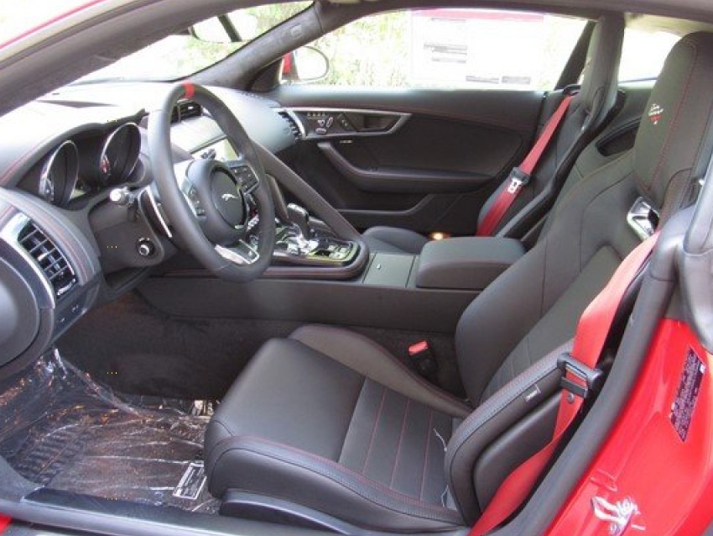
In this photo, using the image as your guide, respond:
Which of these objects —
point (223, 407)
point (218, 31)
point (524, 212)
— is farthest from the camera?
point (218, 31)

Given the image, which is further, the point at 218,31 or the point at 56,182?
the point at 218,31

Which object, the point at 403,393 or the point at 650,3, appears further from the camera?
the point at 403,393

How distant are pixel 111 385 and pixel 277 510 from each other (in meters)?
1.01

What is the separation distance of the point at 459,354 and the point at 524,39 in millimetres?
1722

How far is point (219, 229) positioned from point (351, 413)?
0.52 m

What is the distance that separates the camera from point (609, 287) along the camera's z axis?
0.91 m

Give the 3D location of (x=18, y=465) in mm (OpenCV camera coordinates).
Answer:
(-849, 495, 1646)

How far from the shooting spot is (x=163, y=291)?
76.1 inches

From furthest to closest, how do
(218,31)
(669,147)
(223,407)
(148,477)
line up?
(218,31) > (148,477) > (223,407) > (669,147)

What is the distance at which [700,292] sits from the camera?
2.30 ft

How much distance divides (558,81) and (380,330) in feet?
5.94

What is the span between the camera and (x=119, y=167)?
164 centimetres

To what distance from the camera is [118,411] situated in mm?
1933

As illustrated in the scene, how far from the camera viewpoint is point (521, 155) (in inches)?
120

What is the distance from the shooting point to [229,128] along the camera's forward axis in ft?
5.48

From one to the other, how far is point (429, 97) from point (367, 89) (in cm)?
31

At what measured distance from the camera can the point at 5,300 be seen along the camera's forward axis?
1228 mm

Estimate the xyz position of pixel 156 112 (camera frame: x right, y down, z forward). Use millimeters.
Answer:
(-408, -316, 1338)

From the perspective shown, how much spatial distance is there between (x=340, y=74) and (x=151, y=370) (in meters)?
1.85

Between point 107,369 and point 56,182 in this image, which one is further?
point 107,369

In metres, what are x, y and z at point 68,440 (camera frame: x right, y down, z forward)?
(-0.78, 0.47, 1.78)

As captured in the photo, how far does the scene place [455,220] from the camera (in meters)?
3.14
